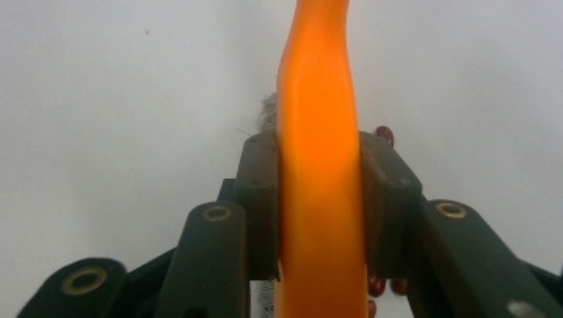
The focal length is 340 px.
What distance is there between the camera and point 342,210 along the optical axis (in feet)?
0.279

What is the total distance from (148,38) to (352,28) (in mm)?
115

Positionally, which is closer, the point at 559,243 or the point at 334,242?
the point at 334,242

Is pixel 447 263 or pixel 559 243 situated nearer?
pixel 447 263

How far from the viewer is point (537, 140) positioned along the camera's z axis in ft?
0.533

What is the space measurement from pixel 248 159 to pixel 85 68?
0.497ft

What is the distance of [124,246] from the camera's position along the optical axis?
15.8 centimetres

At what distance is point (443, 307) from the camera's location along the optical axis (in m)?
0.063

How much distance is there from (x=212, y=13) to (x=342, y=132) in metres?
0.145

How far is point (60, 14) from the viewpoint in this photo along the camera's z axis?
204 millimetres

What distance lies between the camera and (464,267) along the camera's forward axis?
5.6cm

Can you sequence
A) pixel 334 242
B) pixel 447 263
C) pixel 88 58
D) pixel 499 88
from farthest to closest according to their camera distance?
pixel 88 58 > pixel 499 88 > pixel 334 242 > pixel 447 263

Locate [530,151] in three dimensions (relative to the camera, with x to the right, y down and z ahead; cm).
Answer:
(12.0, -0.4, 16.1)

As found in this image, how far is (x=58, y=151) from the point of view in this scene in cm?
17.6

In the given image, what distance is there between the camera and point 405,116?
170 mm

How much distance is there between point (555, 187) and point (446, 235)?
13.2 cm

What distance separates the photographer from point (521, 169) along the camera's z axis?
158 millimetres

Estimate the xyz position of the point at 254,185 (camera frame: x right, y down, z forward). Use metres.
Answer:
(-0.006, 0.006, 0.077)

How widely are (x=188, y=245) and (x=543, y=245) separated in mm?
159

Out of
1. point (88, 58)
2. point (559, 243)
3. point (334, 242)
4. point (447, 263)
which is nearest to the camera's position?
point (447, 263)

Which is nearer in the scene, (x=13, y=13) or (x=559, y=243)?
(x=559, y=243)

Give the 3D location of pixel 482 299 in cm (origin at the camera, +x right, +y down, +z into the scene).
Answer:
(3.0, 2.1, 4.9)

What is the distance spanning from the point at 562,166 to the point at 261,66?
0.156 m
